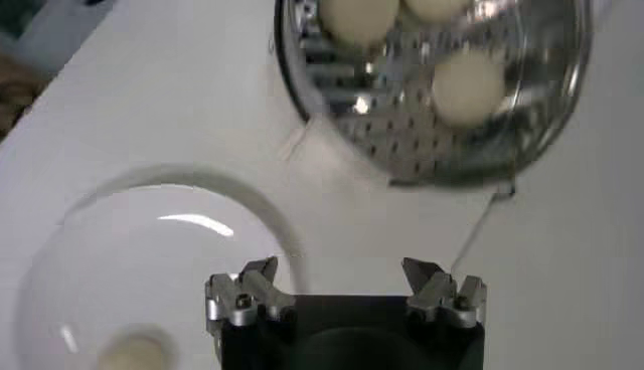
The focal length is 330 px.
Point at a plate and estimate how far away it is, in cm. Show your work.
Pixel: (128, 259)
Edge pixels: (149, 187), (149, 338)
Apparent size = 338 - 187 = 151 px
True size: about 19.5 cm
Distance from the camera = focal length * true size / apparent size = 330 * 19.5 / 151 = 42.6 cm
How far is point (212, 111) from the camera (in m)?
0.429
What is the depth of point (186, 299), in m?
0.430
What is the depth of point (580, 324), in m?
0.343
